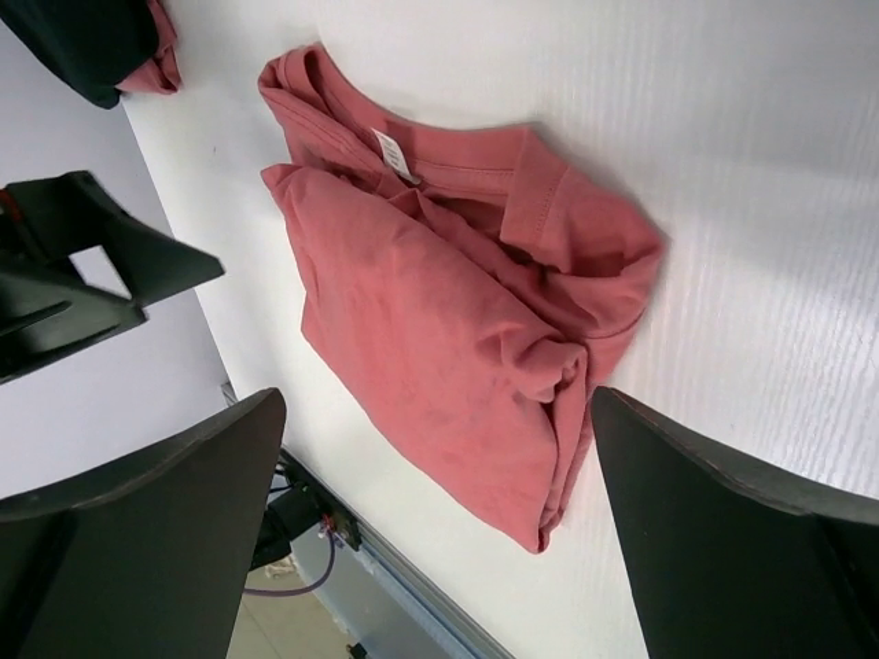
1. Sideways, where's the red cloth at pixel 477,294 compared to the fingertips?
Right 1.8 centimeters.
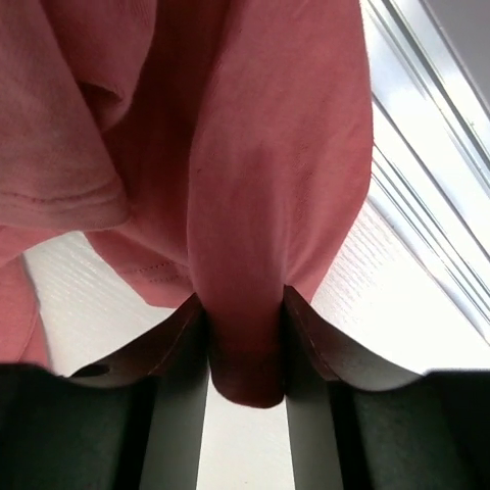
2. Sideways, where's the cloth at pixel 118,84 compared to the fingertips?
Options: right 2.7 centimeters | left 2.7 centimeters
left 2.7 centimeters
